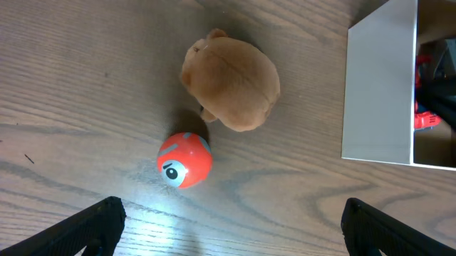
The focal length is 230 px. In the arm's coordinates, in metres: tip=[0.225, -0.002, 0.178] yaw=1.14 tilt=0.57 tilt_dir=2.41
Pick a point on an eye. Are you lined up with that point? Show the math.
Eye: at (174, 171)
Going straight down, the gripper lands at: (202, 173)
Error right in the picture ≈ -0.026 m
Error up in the picture ≈ 0.002 m
Picture right, in the arm's axes = (cos(yaw), sin(yaw)) = (cos(1.14), sin(1.14)) = (0.418, 0.909)
Picture up, in the arm's axes = (-sin(yaw), cos(yaw)) = (-0.909, 0.418)
Move = error right × picture right + error up × picture up = -0.026 × (0.418, 0.909) + 0.002 × (-0.909, 0.418) = (-0.013, -0.023) m
Target = tip + move = (0.225, -0.002) + (-0.013, -0.023) = (0.212, -0.025) m
Length of the move = √((-0.013)² + (-0.023)²) = 0.026 m
Lined up (within 0.02 m)? 0.026 ≥ 0.02, so no
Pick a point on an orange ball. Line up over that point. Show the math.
Orange ball: at (184, 158)
Going straight down, the gripper lands at: (202, 173)
Error right in the picture ≈ -0.017 m
Error up in the picture ≈ 0.014 m
Picture right, in the arm's axes = (cos(yaw), sin(yaw)) = (cos(1.14), sin(1.14)) = (0.418, 0.909)
Picture up, in the arm's axes = (-sin(yaw), cos(yaw)) = (-0.909, 0.418)
Move = error right × picture right + error up × picture up = -0.017 × (0.418, 0.909) + 0.014 × (-0.909, 0.418) = (-0.020, -0.010) m
Target = tip + move = (0.225, -0.002) + (-0.020, -0.010) = (0.205, -0.012) m
Length of the move = √((-0.020)² + (-0.010)²) = 0.022 m
Lined up before the move (within 0.02 m)? 0.022 ≥ 0.02, so no
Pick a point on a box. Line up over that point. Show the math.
Box: at (382, 139)
Going straight down, the gripper lands at: (202, 173)
Error right in the picture ≈ 0.190 m
Error up in the picture ≈ 0.036 m
Picture right, in the arm's axes = (cos(yaw), sin(yaw)) = (cos(1.14), sin(1.14)) = (0.418, 0.909)
Picture up, in the arm's axes = (-sin(yaw), cos(yaw)) = (-0.909, 0.418)
Move = error right × picture right + error up × picture up = 0.190 × (0.418, 0.909) + 0.036 × (-0.909, 0.418) = (0.047, 0.188) m
Target = tip + move = (0.225, -0.002) + (0.047, 0.188) = (0.272, 0.186) m
Length of the move = √(0.047² + 0.188²) = 0.194 m
Lined up before the move (within 0.02 m)? 0.194 ≥ 0.02, so no
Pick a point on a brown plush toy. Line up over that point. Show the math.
Brown plush toy: at (230, 77)
Going straight down, the gripper lands at: (202, 173)
Error right in the picture ≈ 0.023 m
Error up in the picture ≈ 0.092 m
Picture right, in the arm's axes = (cos(yaw), sin(yaw)) = (cos(1.14), sin(1.14)) = (0.418, 0.909)
Picture up, in the arm's axes = (-sin(yaw), cos(yaw)) = (-0.909, 0.418)
Move = error right × picture right + error up × picture up = 0.023 × (0.418, 0.909) + 0.092 × (-0.909, 0.418) = (-0.074, 0.059) m
Target = tip + move = (0.225, -0.002) + (-0.074, 0.059) = (0.151, 0.057) m
Length of the move = √((-0.074)² + 0.059²) = 0.095 m
Lined up before the move (within 0.02 m)? 0.095 ≥ 0.02, so no
